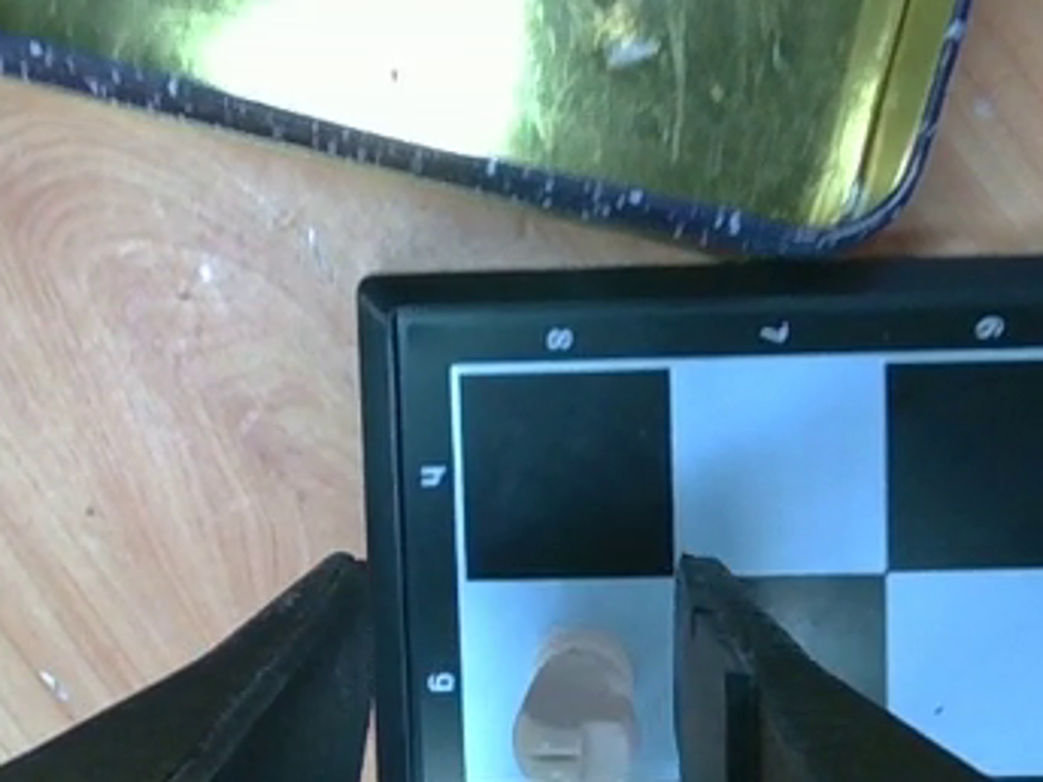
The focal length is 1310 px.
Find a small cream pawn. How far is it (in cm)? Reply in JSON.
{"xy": [580, 719], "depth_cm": 16.3}
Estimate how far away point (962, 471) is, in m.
0.19
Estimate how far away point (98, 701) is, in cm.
22.0
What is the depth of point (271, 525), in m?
0.22
